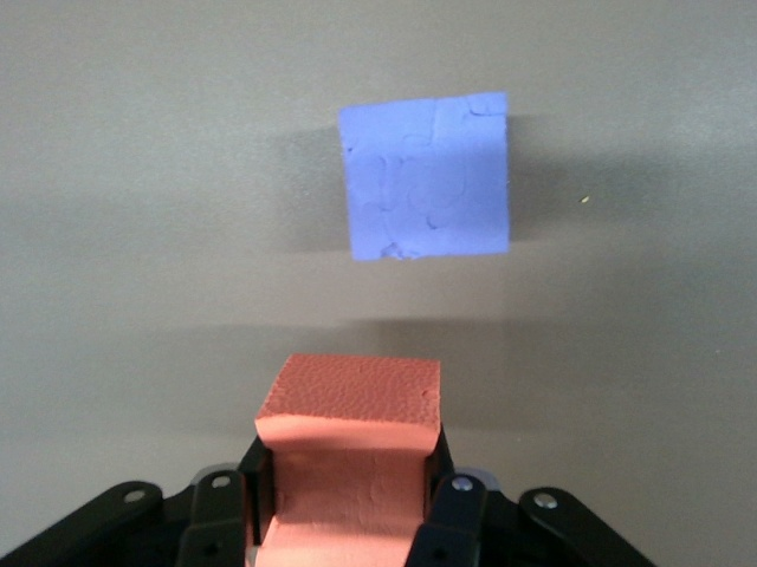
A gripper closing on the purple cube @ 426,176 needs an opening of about 6.0 cm.
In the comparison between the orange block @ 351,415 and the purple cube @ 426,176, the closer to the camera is the orange block.
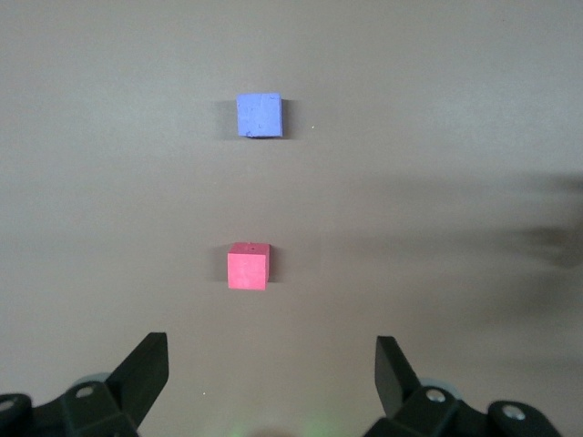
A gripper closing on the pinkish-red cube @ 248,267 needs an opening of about 6.7 cm.
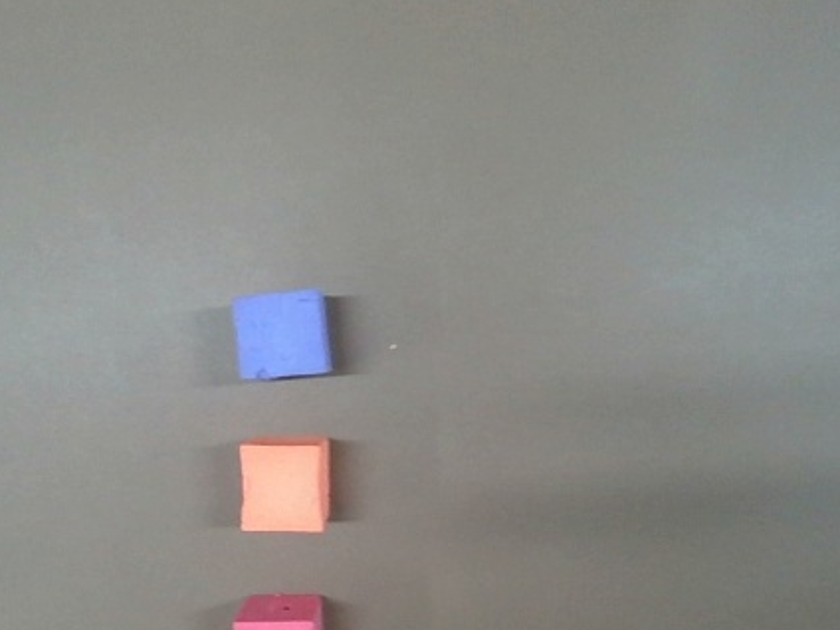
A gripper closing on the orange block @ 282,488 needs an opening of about 6.3 cm.
